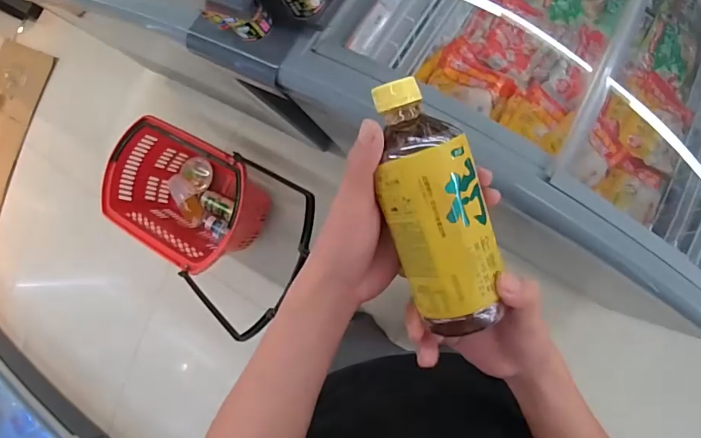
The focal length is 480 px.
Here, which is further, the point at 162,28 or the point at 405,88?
the point at 162,28

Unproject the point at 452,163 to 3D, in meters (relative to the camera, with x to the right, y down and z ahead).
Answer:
(0.061, -0.034, 0.281)

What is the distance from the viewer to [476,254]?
0.29 meters

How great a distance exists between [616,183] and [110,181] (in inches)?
52.80

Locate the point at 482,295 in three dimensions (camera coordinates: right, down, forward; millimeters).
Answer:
(85, 49, 295)

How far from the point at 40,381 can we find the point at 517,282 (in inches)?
80.97

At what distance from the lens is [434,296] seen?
0.30 m

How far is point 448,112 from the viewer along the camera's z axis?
613 millimetres

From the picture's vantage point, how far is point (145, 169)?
1.39 meters

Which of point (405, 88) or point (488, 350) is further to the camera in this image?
point (488, 350)

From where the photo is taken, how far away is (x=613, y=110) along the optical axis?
39.86 inches

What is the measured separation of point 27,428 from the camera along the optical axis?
1.45 meters

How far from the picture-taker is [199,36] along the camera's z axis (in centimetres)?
66.9

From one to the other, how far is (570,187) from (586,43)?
684mm

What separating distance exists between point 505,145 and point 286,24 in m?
0.34

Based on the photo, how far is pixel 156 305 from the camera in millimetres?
1659

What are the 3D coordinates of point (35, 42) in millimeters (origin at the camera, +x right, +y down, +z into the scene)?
(-1562, -917, 1855)

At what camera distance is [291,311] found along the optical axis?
32.3cm

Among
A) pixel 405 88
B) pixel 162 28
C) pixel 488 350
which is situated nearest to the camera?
pixel 405 88

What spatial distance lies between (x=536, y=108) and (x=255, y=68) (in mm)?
625

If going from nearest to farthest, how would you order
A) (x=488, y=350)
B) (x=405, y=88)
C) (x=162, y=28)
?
(x=405, y=88) → (x=488, y=350) → (x=162, y=28)

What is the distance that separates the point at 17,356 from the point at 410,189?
213.9 cm
